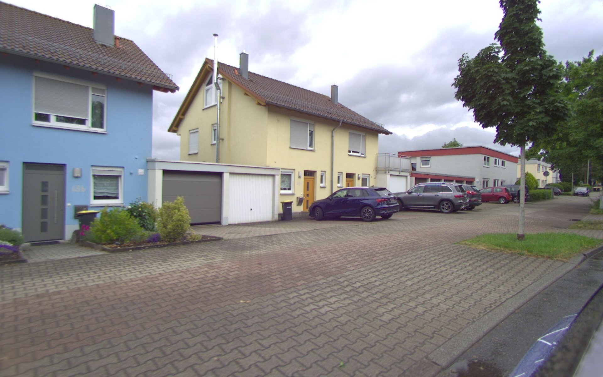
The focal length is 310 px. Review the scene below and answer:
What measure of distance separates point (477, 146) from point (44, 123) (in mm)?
38053

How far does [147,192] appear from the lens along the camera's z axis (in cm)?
1179

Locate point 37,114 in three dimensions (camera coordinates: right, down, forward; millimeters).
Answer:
(-8204, -2137, 9828)

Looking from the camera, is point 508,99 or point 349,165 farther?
point 349,165

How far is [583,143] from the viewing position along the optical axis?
504 inches

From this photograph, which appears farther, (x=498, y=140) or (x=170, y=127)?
(x=170, y=127)

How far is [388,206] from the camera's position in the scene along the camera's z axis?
1241 cm

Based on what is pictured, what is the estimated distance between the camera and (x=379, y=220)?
12.3 metres

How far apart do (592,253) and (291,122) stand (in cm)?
1294

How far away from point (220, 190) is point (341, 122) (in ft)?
30.9

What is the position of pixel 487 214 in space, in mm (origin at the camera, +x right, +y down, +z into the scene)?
(9851, 1456, 16116)

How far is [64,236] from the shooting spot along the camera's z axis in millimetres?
10211

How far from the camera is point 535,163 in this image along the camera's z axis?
5549cm

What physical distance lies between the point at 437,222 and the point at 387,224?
2.41 m

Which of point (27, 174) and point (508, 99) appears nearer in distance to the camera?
point (508, 99)

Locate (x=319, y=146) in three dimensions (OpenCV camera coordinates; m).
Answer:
(1.30, -2.14, 18.17)

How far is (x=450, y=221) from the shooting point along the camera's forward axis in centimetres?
1228

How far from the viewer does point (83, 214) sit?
890cm

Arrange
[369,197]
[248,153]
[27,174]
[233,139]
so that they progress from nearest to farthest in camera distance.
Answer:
[27,174], [369,197], [248,153], [233,139]

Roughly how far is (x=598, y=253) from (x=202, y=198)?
11959 mm

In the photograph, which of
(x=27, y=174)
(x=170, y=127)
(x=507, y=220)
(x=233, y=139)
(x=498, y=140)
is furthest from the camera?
(x=170, y=127)

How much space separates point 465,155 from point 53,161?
124 ft

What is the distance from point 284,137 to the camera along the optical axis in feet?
53.7
